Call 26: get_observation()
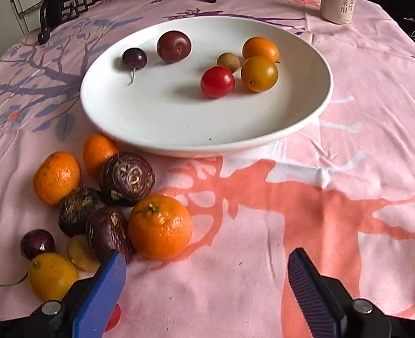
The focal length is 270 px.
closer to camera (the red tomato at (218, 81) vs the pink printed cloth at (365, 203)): The pink printed cloth.
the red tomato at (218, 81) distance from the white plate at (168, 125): 61 mm.
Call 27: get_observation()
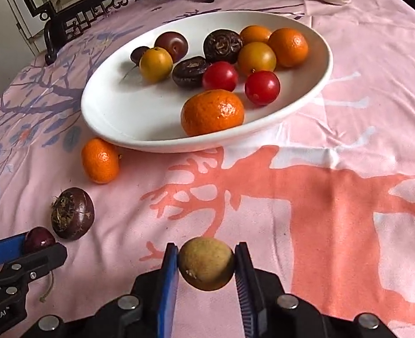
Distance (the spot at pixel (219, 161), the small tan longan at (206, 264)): 110 mm.
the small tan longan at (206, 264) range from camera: 106 mm.
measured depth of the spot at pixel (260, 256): 152 mm.
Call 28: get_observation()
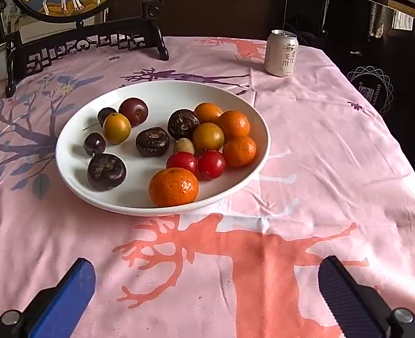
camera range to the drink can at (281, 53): 491 mm.
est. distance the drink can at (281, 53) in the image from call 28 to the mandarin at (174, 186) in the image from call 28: 398 mm.
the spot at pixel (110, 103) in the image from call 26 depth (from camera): 257 mm.
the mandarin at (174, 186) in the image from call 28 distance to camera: 232 mm.
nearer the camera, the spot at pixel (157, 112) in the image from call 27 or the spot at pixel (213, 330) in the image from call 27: The spot at pixel (213, 330) in the image from call 27.
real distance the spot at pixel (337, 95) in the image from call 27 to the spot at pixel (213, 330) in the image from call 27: 216 mm.
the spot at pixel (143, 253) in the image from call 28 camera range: 231 mm.
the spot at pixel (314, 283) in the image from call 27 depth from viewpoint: 133 mm.
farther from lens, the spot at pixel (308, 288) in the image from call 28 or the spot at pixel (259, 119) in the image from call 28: The spot at pixel (259, 119) in the image from call 28.
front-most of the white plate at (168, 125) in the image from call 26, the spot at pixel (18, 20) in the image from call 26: The white plate at (168, 125) in the image from call 26.
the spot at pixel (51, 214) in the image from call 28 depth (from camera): 254 mm.
